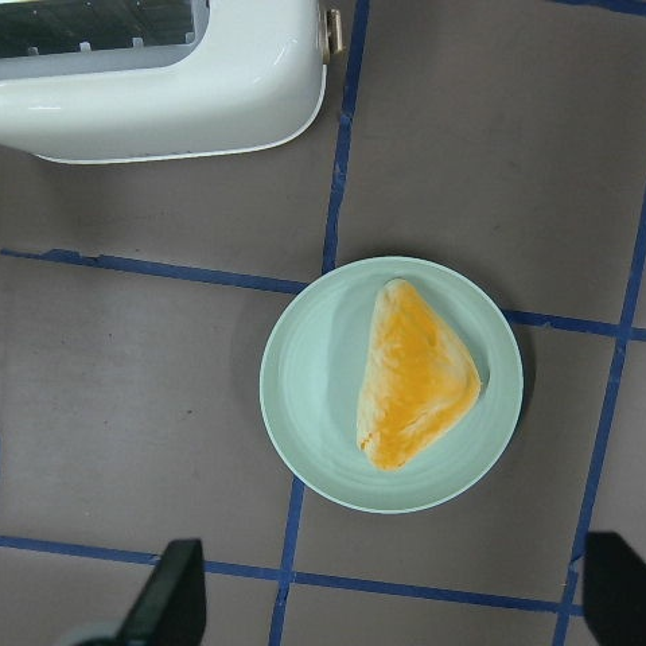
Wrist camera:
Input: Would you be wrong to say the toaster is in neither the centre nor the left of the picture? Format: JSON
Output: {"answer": "yes"}
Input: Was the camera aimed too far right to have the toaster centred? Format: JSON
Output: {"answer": "yes"}
